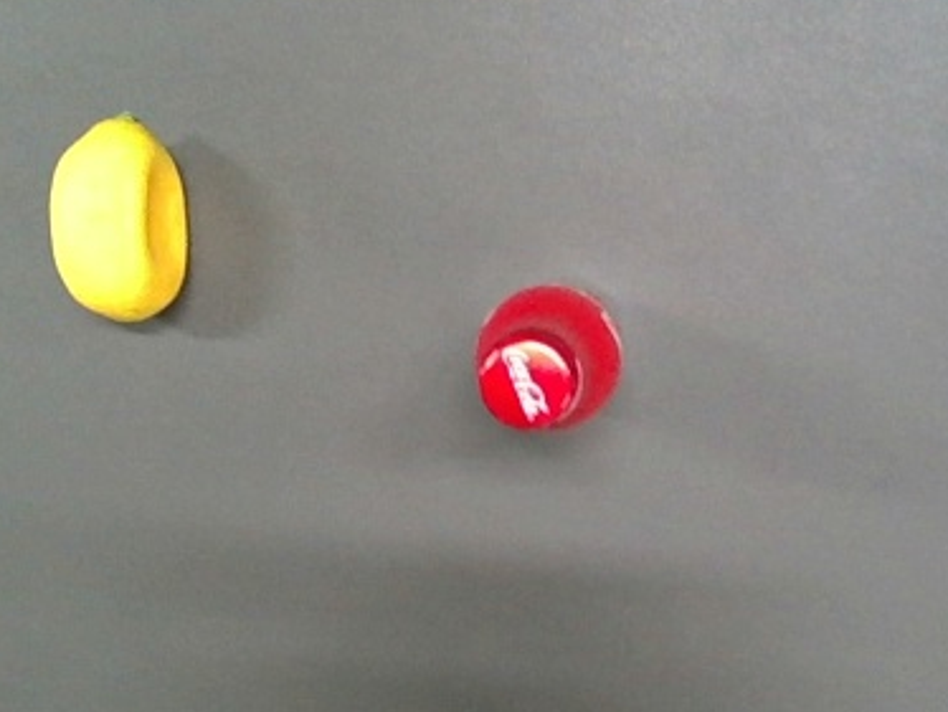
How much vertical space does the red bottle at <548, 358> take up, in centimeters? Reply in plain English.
It stands 18.1 cm high.
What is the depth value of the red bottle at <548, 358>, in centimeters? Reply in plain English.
26.6 cm, roughly.
